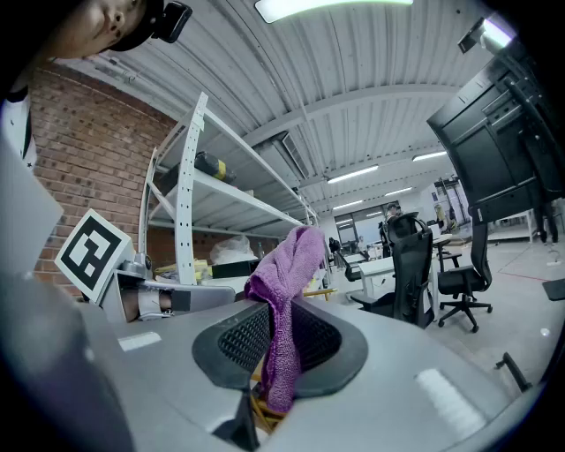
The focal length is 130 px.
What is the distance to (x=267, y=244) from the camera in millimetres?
2019

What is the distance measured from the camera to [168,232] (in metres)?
0.815

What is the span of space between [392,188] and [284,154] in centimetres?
397.4

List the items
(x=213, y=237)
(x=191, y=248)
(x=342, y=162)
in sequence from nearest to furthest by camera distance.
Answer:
(x=191, y=248) → (x=213, y=237) → (x=342, y=162)

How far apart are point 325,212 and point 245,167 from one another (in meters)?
4.458

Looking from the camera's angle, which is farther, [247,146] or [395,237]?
[247,146]

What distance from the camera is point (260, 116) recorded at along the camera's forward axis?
4.836 ft

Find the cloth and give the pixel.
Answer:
(285, 290)

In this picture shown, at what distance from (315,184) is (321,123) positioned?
155.5cm

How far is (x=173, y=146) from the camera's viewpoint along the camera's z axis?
1.990 ft

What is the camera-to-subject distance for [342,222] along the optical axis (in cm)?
477.4

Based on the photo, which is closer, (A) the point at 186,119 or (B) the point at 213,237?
(A) the point at 186,119

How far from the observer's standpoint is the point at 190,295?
11.0 centimetres

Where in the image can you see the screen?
(500, 132)

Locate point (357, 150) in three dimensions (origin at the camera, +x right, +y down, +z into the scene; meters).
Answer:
(1.595, -1.633, 2.376)

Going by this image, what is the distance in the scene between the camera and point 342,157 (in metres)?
2.594

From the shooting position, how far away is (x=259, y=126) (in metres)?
1.638

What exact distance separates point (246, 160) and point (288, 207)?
1.262 m

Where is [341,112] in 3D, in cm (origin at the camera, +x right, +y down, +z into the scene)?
(86.1, -169.2, 150.8)
